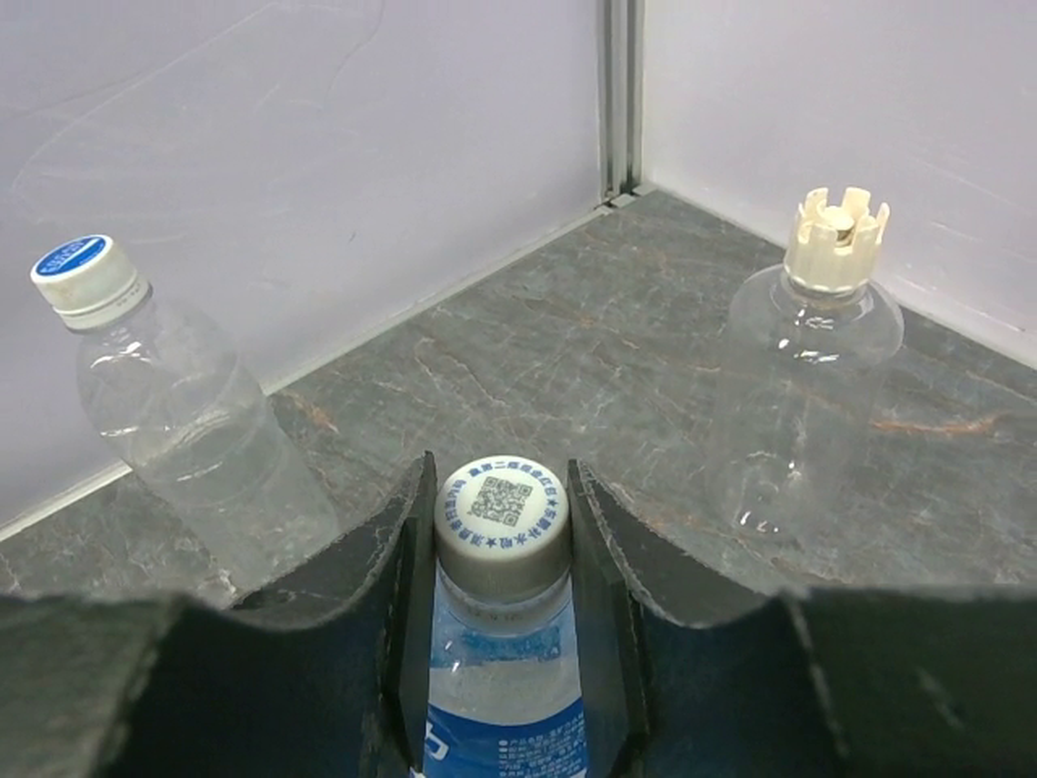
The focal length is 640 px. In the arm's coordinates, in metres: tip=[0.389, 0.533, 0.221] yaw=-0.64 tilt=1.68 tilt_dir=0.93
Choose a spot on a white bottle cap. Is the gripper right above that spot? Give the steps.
White bottle cap: at (503, 509)
Going straight down, the gripper lands at: (551, 753)
Offset right in the picture ≈ 0.001 m
Offset up in the picture ≈ -0.020 m, after correcting for the viewing angle (in raw pixels, the point is above the landing spot)
Picture right, in the arm's axes = (cos(yaw), sin(yaw)) = (cos(-0.64), sin(-0.64)) = (0.802, -0.597)
Picture up, in the arm's axes = (-sin(yaw), cos(yaw)) = (0.597, 0.802)
Move = offset right × picture right + offset up × picture up = 0.001 × (0.802, -0.597) + (-0.020) × (0.597, 0.802) = (-0.011, -0.017) m
New position = tip + move = (0.389, 0.533) + (-0.011, -0.017) = (0.378, 0.516) m
Length of the move = √((-0.011)² + (-0.017)²) = 0.02025 m
Lined up (within 0.02 m)? 0.02025 ≥ 0.02, so no
